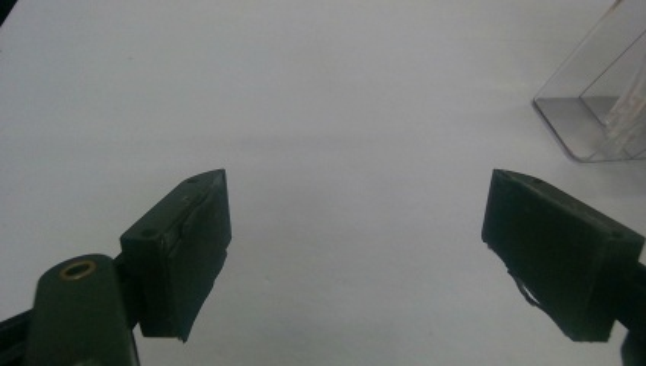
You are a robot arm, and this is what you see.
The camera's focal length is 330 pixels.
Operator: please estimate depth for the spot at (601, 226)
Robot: 6.7 centimeters.
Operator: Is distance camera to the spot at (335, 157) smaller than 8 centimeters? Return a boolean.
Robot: False
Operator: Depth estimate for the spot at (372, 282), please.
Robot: 15.0 centimeters.
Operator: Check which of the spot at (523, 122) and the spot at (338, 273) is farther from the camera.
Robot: The spot at (523, 122).
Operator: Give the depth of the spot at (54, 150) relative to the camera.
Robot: 16.6 centimeters.
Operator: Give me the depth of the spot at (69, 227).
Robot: 14.6 centimeters.
